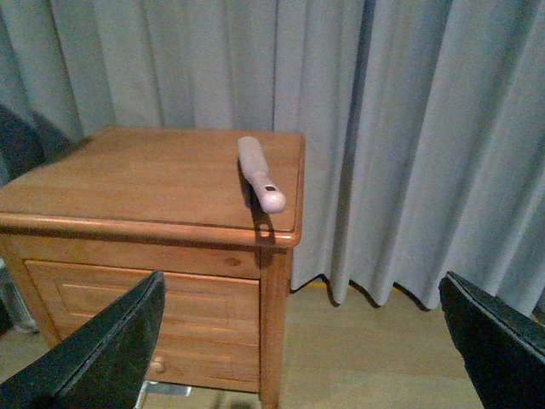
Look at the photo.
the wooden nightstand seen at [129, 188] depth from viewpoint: 548 mm
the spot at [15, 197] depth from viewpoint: 522 mm
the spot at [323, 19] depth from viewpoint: 674 mm
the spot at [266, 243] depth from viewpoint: 454 mm
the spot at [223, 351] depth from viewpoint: 620 mm
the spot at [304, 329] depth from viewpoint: 946 mm
